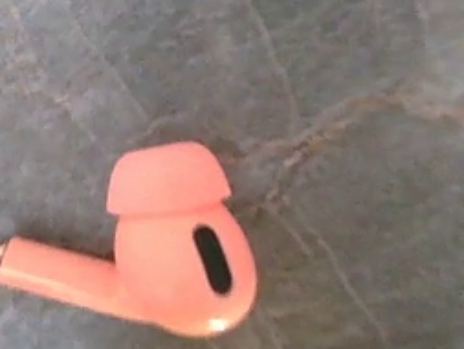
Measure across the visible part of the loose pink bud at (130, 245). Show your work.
Physical size: about 2.1 cm
Edge pixels: (111, 314), (158, 146)
Size in pixels = sqrt((158 - 111)^2 + (314 - 146)^2) = 174 px
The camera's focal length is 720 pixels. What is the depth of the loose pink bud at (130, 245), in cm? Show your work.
Depth = focal length * physical size / size in pixels = 720 * 2.1 / 174 = 8.7 cm
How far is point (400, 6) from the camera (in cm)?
7.6
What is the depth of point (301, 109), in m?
0.081
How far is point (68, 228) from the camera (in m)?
0.091
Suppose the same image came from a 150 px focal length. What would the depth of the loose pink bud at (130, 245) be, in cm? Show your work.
Depth = focal length * physical size / size in pixels = 150 * 2.1 / 174 = 1.8 cm
